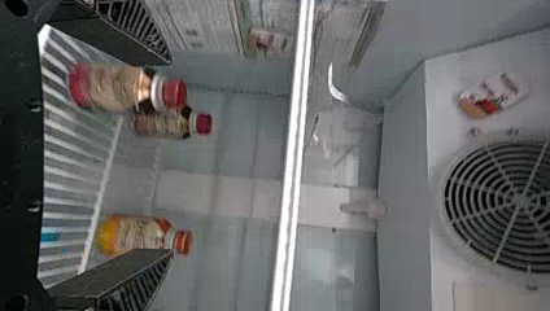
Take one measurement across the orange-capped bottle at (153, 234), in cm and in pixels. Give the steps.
Physical size ~ 13.6 cm
Endpoints: (97, 234), (191, 234)
Size in the image = 191 - 97 = 94 px
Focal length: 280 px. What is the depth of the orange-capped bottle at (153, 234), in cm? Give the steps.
Depth = focal length * physical size / size in the image = 280 * 13.6 / 94 = 40.5 cm
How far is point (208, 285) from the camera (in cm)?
56.1
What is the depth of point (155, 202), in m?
0.583
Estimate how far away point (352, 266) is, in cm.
56.2
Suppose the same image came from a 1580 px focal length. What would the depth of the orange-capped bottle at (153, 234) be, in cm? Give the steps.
Depth = focal length * physical size / size in the image = 1580 * 13.6 / 94 = 228.6 cm
